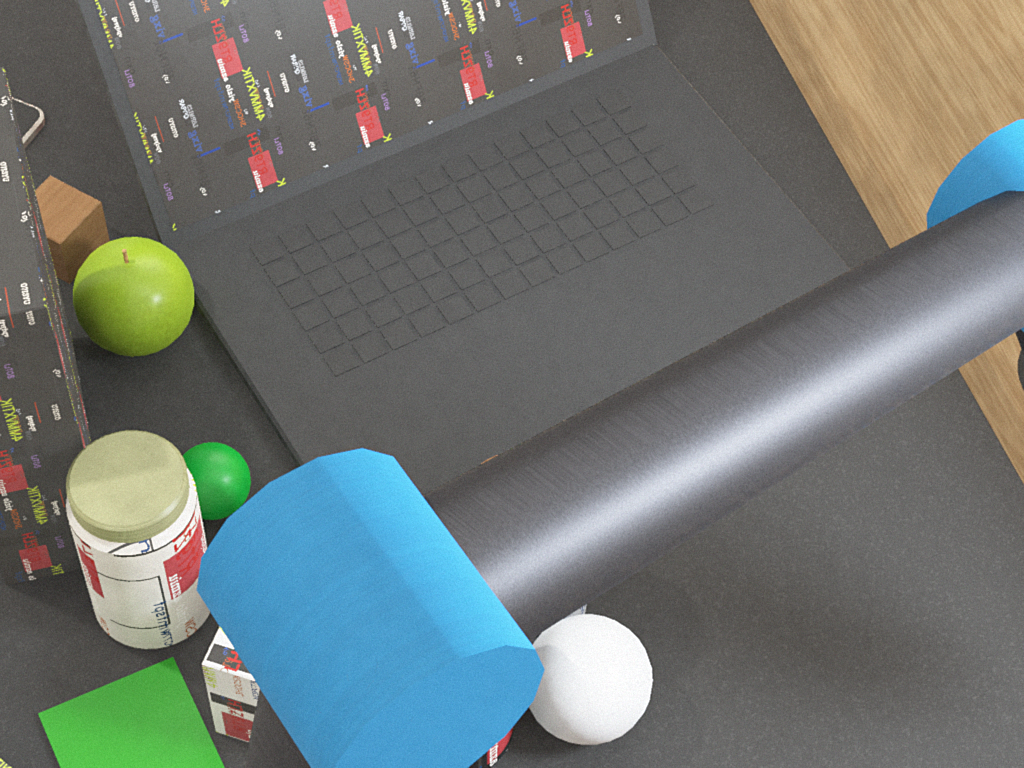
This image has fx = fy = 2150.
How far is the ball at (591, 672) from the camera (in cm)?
108.3
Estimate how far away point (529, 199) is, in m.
1.33
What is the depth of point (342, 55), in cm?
131.0
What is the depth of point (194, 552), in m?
1.11
